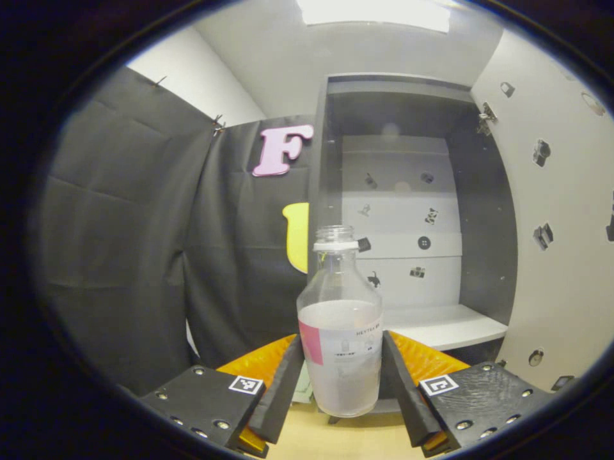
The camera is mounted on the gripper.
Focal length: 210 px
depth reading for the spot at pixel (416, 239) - 51.7 cm
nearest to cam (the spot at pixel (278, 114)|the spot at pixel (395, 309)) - The spot at pixel (395, 309)
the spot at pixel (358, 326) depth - 10.1 cm
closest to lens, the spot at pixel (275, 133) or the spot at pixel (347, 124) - The spot at pixel (347, 124)
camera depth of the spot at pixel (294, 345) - 11.9 cm
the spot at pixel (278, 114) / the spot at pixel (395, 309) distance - 302.3 cm
